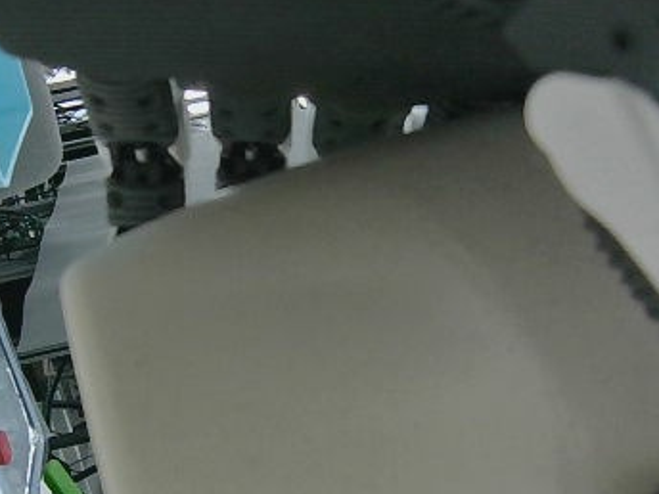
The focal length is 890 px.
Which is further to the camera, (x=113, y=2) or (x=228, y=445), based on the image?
(x=228, y=445)

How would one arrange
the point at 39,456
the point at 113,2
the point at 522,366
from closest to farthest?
the point at 113,2 < the point at 522,366 < the point at 39,456

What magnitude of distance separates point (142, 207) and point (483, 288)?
6.3 cm

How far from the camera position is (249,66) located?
0.10 meters

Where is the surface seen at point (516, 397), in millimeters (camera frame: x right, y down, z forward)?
(23, 19, 112)

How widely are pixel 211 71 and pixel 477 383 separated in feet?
0.17

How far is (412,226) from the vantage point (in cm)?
11.5

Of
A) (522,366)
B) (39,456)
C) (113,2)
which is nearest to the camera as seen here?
(113,2)

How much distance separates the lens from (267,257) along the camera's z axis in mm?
116

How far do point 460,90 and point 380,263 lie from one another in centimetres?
2.3

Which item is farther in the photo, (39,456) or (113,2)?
(39,456)

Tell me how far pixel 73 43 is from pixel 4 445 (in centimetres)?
65.0

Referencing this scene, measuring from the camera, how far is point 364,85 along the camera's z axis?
0.11m

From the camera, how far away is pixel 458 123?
0.396 feet

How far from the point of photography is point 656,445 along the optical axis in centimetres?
11.3

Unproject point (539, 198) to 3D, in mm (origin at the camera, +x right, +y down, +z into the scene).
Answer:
(26, -6, 114)

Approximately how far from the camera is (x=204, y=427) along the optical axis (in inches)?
4.55

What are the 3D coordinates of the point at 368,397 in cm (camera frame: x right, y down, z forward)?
(0.5, 1.9, 11.3)

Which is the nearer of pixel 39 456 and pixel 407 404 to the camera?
pixel 407 404

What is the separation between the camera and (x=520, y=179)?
11.4 centimetres

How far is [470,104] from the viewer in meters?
0.11

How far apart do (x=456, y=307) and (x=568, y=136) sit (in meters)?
0.03
